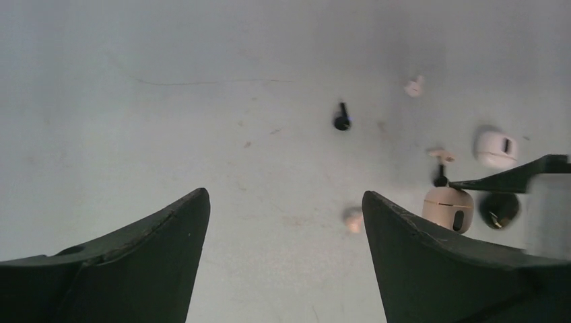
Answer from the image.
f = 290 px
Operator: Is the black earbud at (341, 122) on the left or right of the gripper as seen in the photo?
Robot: right
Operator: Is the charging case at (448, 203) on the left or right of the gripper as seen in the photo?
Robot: right
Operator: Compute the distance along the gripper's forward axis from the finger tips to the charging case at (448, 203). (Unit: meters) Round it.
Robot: 0.05 meters
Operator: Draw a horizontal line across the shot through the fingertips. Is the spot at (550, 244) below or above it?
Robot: below
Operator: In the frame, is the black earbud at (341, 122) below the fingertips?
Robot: no
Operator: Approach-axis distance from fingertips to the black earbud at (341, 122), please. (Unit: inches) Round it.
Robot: 6 inches
